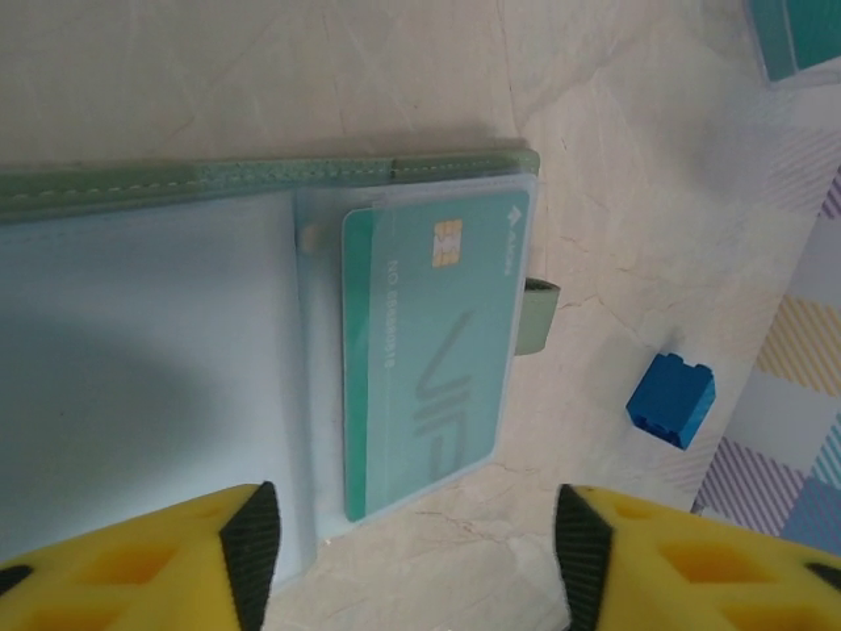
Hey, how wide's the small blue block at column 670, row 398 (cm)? 4.2
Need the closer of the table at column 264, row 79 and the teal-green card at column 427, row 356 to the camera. table
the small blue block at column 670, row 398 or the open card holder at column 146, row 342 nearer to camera open card holder
